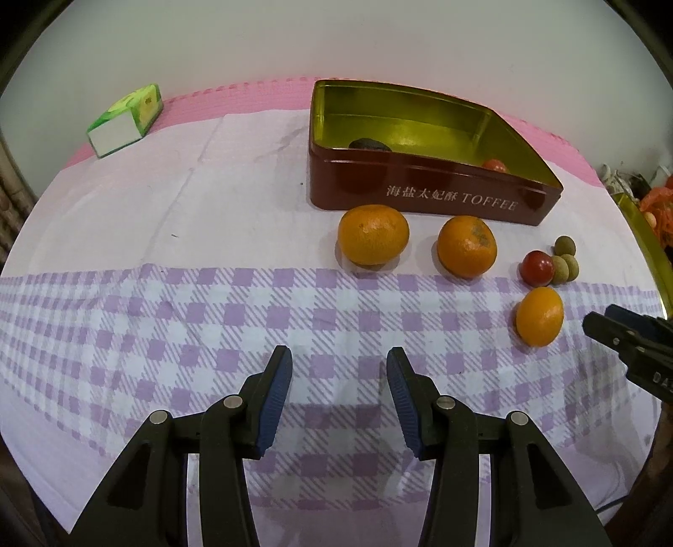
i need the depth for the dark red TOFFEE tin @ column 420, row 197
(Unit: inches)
6.9

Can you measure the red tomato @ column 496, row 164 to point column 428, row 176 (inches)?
4.3

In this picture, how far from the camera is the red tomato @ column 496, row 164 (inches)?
7.8

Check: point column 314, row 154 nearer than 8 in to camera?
Yes.

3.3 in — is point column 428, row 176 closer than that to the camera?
No.

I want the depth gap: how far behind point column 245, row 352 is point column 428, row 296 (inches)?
0.9

